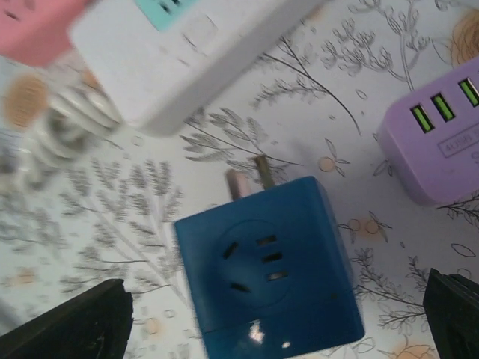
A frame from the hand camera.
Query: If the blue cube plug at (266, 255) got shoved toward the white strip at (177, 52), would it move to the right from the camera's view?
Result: No.
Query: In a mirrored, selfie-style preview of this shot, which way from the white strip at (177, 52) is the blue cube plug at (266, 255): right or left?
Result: Left.
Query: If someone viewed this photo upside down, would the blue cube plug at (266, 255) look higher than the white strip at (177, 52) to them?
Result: Yes.
